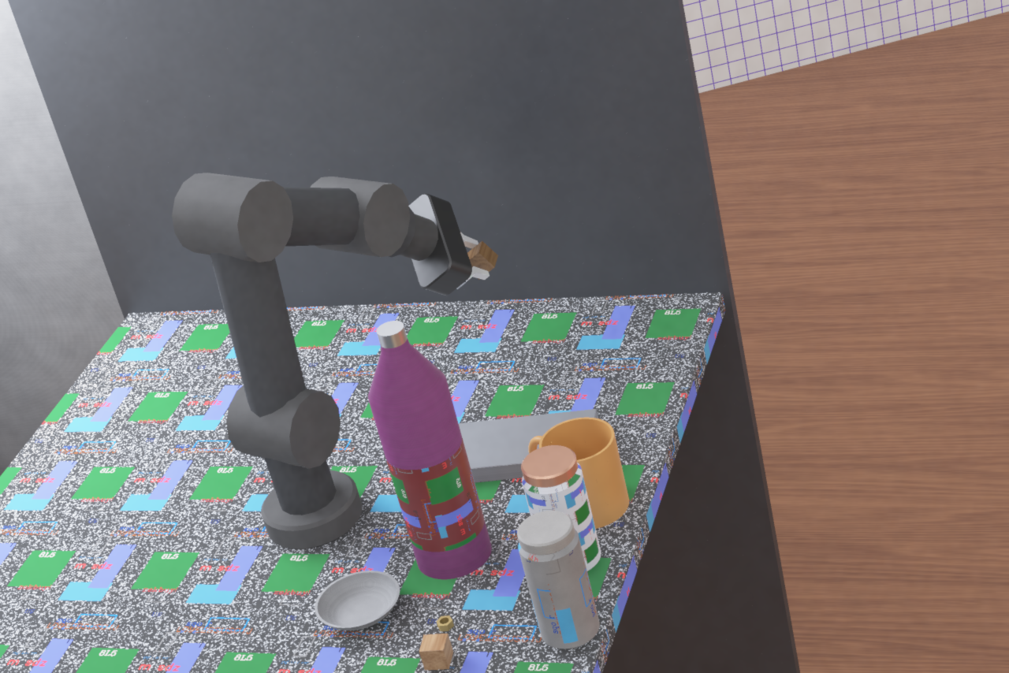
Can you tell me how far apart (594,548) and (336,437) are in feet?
1.139

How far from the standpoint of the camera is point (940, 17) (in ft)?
17.040

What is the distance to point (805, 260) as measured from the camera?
170.70 inches

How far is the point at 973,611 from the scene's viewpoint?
3.252m

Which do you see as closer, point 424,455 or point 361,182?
point 424,455

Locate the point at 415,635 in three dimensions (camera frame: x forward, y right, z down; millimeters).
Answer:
(2125, -97, 327)

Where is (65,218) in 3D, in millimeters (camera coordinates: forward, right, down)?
(3006, -681, -183)

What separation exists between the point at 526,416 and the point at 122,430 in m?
0.588

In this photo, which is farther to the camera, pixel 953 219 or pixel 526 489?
pixel 953 219

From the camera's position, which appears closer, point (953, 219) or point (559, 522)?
point (559, 522)

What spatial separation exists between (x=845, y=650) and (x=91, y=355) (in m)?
1.337

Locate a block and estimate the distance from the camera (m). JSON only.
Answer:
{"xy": [436, 652], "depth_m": 2.054}

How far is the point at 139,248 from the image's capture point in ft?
9.311

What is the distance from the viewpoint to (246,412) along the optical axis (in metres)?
2.253

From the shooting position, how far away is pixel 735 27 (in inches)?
201.38

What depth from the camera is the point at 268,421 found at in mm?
2233

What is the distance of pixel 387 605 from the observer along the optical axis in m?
2.171

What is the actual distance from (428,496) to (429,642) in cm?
16.5

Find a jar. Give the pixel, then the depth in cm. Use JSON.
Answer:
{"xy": [557, 579], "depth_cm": 199.6}
